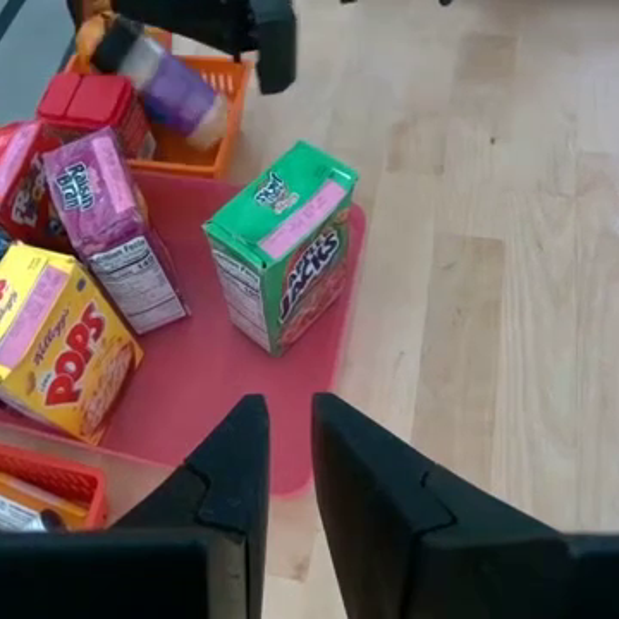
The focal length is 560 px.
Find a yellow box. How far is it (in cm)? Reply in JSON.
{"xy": [42, 336], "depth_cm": 27.4}
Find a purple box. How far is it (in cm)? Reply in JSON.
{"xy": [107, 224], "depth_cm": 28.6}
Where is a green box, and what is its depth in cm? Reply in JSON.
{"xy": [279, 241], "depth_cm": 27.2}
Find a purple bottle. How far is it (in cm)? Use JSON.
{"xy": [174, 95], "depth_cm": 40.6}
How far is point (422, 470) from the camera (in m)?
0.072
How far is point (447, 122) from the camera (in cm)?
44.3
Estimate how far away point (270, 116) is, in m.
0.471
